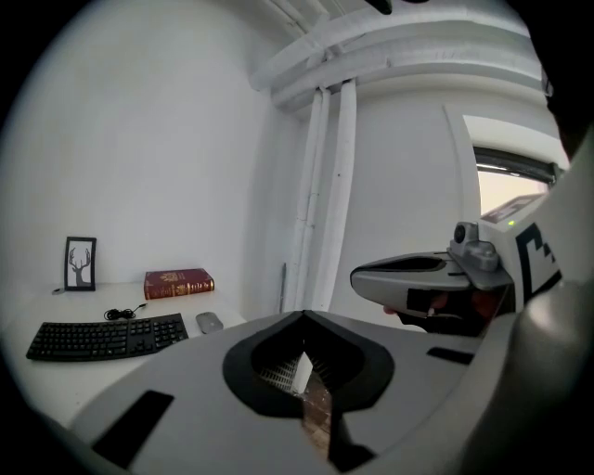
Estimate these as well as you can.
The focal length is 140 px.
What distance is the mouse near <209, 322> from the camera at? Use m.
Approx. 0.309m.
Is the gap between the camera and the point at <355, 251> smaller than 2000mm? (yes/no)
Yes.
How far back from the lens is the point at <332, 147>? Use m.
Approx. 0.614m.
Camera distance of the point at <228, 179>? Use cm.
Approx. 66.7cm.
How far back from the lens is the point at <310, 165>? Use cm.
Approx. 65.4cm.
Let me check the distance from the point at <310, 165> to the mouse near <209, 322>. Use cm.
Approx. 75.2cm.
